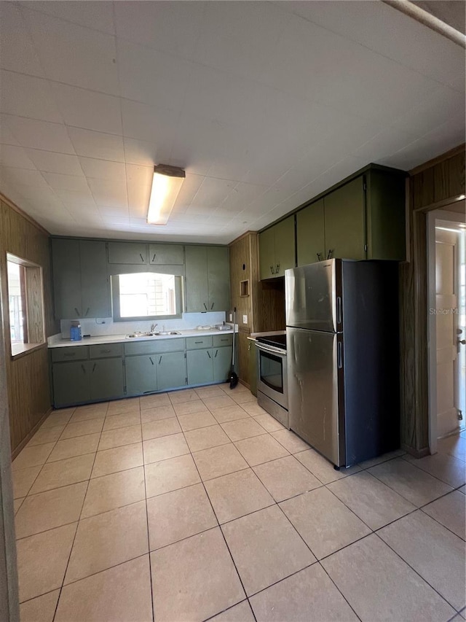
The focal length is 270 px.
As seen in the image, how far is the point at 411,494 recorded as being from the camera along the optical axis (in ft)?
6.20

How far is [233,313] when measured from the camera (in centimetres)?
456

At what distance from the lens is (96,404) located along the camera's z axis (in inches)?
145

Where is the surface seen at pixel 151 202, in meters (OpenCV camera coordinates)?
(-0.76, -1.01, 2.51)

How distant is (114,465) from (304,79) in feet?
9.70

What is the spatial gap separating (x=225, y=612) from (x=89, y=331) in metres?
3.78

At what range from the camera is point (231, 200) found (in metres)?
2.69

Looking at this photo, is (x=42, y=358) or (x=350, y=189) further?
(x=42, y=358)

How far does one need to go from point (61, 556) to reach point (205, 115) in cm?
260

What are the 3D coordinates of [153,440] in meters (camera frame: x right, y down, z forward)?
(-0.78, 1.28, 2.69)

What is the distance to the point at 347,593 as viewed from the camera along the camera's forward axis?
51.8 inches

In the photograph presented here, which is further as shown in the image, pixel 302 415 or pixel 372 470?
pixel 302 415

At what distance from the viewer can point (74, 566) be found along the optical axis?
58.0 inches

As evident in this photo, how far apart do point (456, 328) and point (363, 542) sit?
2.22 meters

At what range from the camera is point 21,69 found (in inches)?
47.6

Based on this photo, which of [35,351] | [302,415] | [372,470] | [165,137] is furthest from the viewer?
[35,351]

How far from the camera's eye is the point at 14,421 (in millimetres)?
2500

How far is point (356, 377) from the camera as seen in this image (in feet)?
7.18

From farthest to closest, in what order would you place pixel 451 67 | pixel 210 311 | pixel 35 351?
pixel 210 311 > pixel 35 351 > pixel 451 67

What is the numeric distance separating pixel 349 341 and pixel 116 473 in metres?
2.17

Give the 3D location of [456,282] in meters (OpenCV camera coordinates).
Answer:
(2.21, -0.28, 2.68)

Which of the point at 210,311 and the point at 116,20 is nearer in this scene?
the point at 116,20

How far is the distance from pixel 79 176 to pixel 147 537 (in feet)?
8.42
